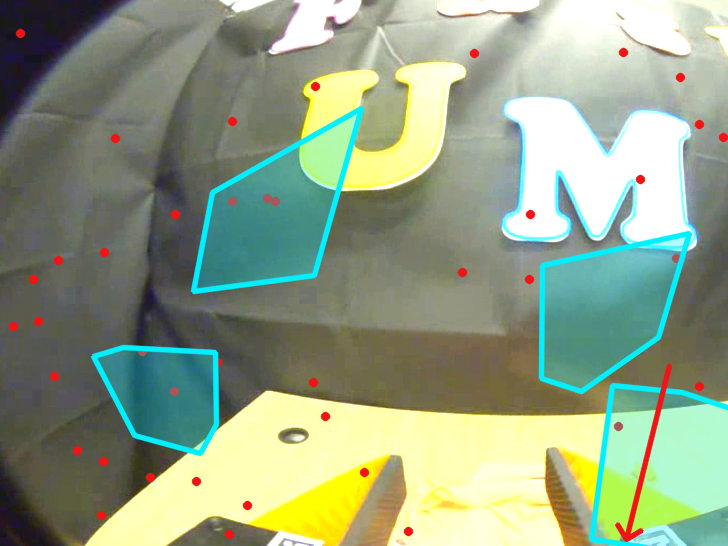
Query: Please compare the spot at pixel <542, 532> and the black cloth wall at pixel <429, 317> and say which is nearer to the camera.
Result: spot at pixel <542, 532>
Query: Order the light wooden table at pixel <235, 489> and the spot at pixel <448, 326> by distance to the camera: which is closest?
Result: light wooden table at pixel <235, 489>
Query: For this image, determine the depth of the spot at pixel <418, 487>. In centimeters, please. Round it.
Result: 40
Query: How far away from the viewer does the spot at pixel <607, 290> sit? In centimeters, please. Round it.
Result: 50
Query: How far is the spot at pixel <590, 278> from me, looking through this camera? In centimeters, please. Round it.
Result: 51
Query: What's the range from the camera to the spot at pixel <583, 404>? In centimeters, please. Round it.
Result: 52
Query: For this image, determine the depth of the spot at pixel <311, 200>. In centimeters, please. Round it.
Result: 68
